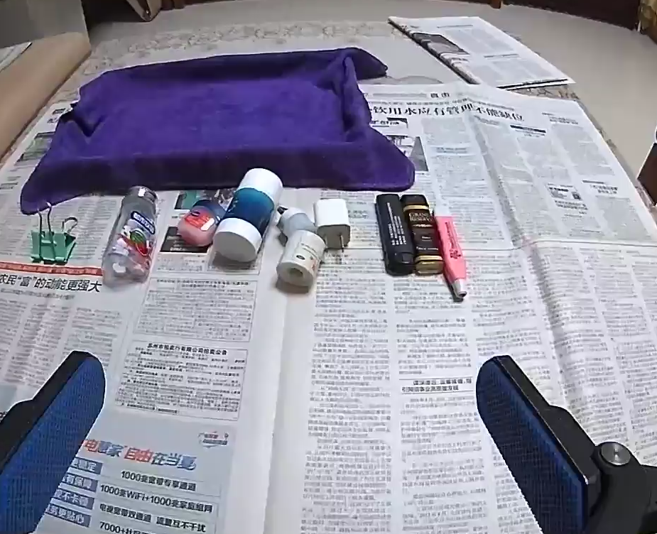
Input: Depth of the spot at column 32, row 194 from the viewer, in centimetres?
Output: About 37.2cm
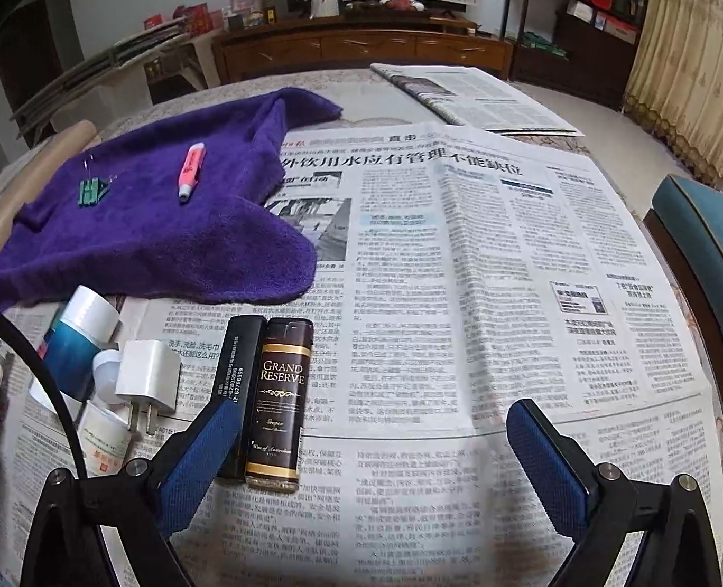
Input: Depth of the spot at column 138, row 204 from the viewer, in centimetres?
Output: About 23.1cm
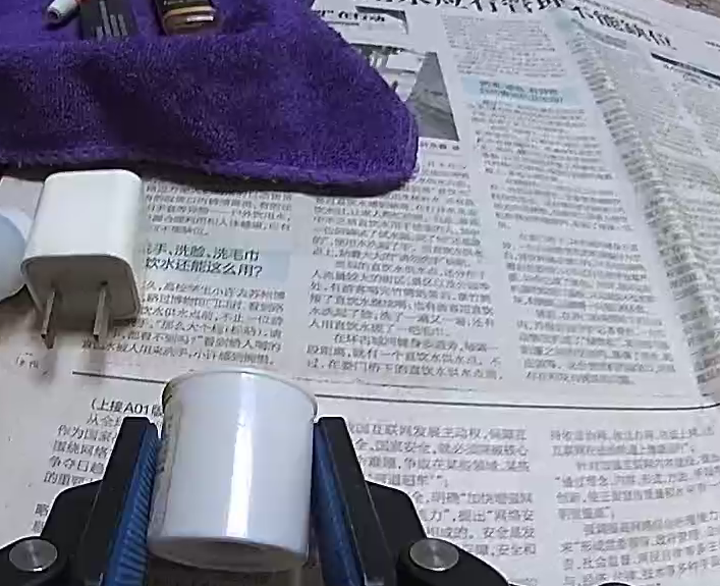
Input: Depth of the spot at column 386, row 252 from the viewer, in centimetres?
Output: About 17.2cm
